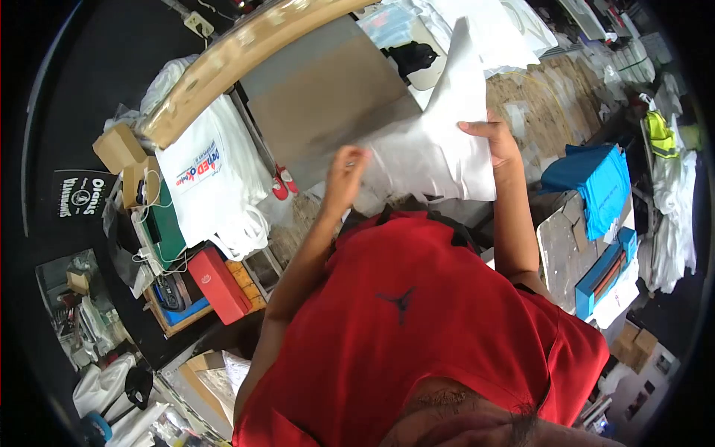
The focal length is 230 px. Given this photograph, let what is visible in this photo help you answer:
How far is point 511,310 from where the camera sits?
0.179m

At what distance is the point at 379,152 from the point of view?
428mm

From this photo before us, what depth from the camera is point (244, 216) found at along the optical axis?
61.4 centimetres

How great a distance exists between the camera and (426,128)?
0.315 metres

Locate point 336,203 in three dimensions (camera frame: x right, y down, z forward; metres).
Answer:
(-0.037, -0.025, 0.391)

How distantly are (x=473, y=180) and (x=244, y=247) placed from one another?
65.8 cm

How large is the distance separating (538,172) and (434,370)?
5.762 feet

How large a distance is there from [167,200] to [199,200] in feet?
1.089

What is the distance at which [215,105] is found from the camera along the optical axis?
0.533 metres

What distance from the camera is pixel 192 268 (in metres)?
0.965

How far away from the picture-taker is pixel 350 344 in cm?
19.7

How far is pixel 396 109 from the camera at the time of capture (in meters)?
0.496

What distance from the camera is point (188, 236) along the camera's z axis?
1.932 ft

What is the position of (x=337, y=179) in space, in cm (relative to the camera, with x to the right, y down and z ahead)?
(-3.5, -6.6, 38.8)

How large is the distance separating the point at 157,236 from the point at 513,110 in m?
2.250

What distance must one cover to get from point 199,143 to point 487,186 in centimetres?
82.7

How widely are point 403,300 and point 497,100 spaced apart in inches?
65.49

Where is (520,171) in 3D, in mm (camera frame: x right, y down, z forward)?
(274, -80, 314)
